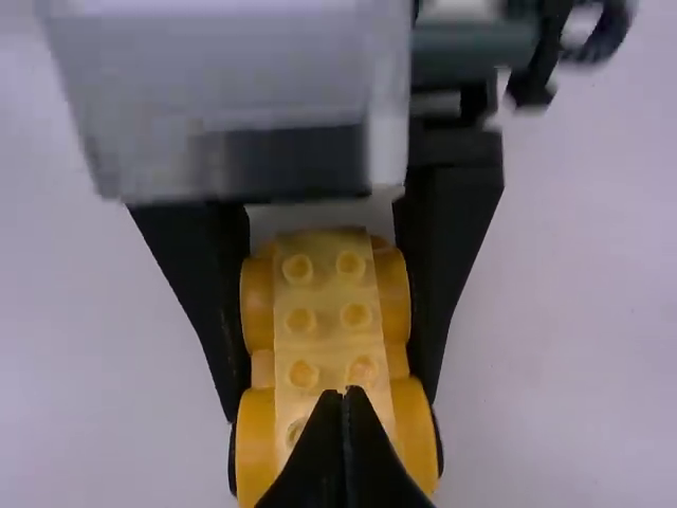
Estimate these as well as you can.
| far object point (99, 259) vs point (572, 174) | Point (572, 174) |
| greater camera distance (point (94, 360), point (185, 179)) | Point (94, 360) |
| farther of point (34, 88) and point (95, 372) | Point (34, 88) |
